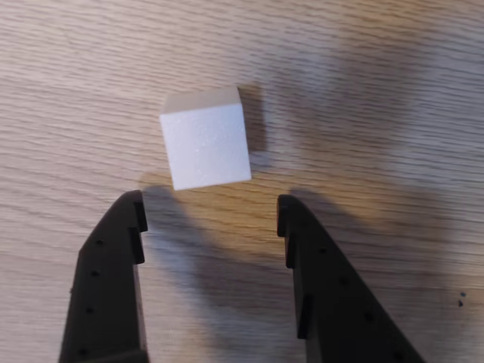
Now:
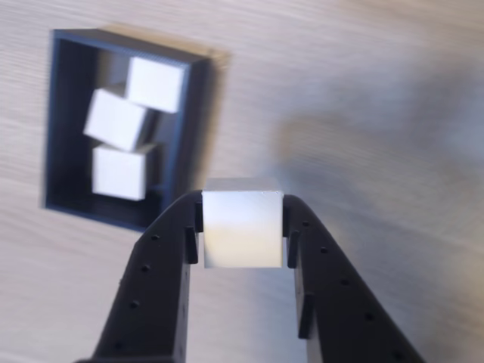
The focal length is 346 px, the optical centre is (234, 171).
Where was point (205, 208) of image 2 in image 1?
moved
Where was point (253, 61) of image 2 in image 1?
out of view
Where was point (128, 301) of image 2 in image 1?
on the gripper
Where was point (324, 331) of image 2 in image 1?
on the gripper
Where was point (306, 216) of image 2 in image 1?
on the gripper
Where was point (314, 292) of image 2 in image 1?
on the gripper
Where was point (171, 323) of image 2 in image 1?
on the gripper
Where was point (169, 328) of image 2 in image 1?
on the gripper
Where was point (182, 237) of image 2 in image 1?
on the gripper
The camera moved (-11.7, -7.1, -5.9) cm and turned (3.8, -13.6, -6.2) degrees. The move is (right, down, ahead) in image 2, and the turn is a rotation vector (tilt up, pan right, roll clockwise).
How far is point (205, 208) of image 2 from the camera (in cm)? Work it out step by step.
In image 1: it moved, so can't triangulate
Estimated depth: about 12.0 cm
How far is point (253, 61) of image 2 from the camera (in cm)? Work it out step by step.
In image 1: out of view, so can't triangulate
Estimated depth: about 18.4 cm
